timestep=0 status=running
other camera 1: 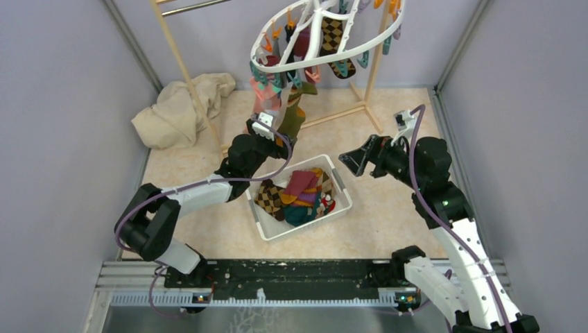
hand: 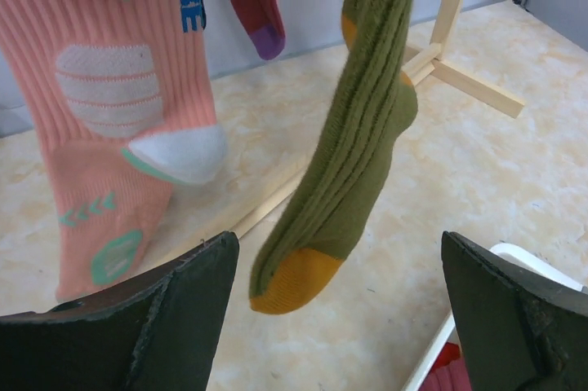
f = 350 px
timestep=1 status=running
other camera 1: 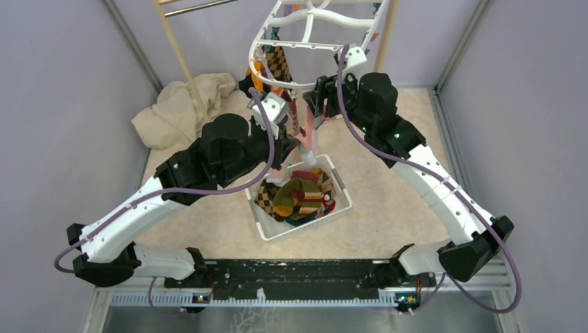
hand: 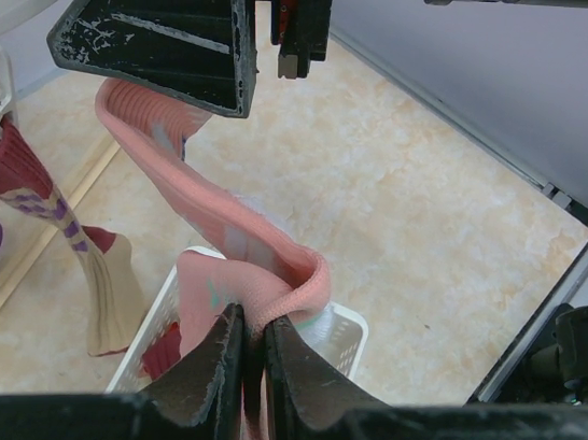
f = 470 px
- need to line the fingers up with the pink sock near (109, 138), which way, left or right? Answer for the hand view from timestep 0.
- left
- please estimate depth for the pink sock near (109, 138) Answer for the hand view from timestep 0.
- approximately 18.8 cm
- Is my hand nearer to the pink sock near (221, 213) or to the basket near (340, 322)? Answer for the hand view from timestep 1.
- the pink sock
